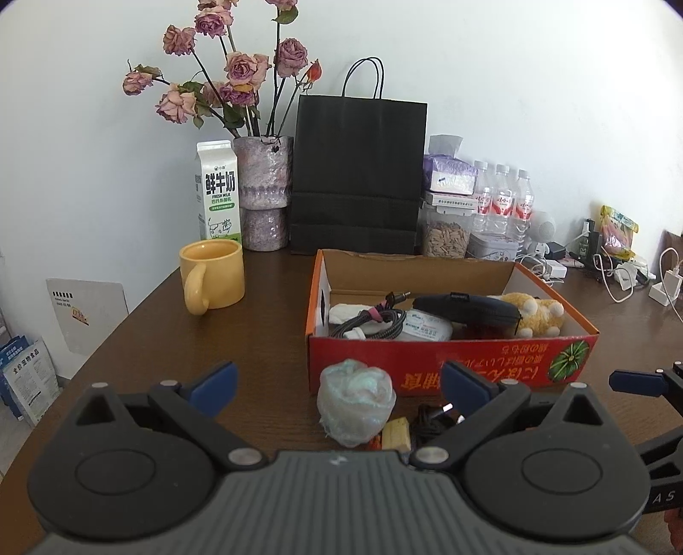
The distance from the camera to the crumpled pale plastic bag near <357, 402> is 220 millimeters.
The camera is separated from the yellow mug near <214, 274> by 408 millimeters.
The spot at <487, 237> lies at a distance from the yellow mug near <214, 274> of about 560 millimeters.
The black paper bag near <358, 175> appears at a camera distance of 597 millimeters.
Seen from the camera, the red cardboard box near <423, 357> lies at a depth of 269 millimeters.
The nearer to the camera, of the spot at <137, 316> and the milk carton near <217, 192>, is the spot at <137, 316>.
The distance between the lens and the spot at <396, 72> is 596 millimeters.
